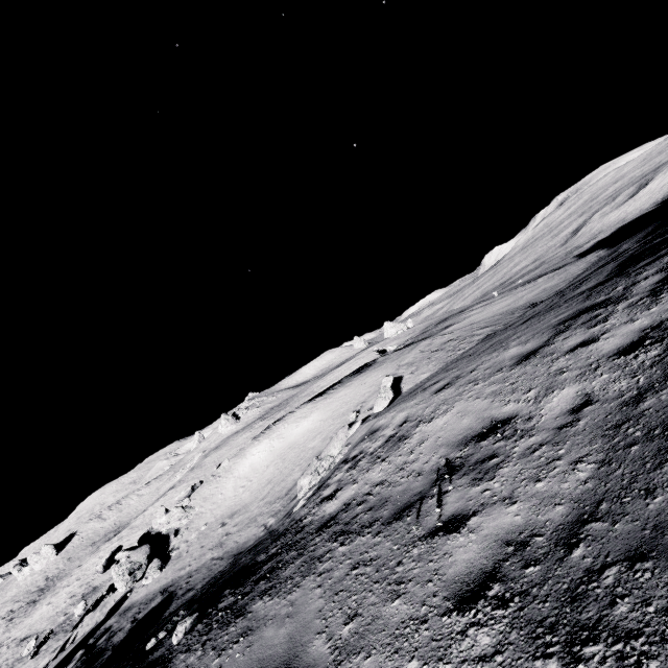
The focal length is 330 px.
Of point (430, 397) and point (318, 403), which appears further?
point (318, 403)

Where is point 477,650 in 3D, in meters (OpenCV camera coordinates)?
(1.01, 2.22, 2.34)

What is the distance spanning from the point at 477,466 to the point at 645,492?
2.29 m

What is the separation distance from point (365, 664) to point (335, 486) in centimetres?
486

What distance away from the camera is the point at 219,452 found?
135 feet

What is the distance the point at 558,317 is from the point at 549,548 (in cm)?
666

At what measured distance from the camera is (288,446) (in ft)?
54.2

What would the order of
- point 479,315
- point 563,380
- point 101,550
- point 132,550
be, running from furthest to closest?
point 101,550 > point 479,315 > point 132,550 > point 563,380

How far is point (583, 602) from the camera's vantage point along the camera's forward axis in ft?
6.87

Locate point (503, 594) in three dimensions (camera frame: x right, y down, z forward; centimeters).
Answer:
(132, 203, 261)

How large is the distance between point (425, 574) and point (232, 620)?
3.69 m

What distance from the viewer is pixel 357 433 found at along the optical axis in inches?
407

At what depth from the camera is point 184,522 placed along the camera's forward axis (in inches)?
661

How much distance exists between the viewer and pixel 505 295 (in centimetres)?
2202

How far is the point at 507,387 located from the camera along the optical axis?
238 inches

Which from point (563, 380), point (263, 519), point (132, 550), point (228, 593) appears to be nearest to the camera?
point (563, 380)

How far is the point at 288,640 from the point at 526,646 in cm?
287

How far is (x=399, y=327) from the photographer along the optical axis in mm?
48219

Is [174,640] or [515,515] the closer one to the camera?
[515,515]

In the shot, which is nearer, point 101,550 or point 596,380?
point 596,380

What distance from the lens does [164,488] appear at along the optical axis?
49.7 meters

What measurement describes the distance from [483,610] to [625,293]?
6.97 meters

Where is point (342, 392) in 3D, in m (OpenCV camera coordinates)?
(0.48, 3.16, 17.92)
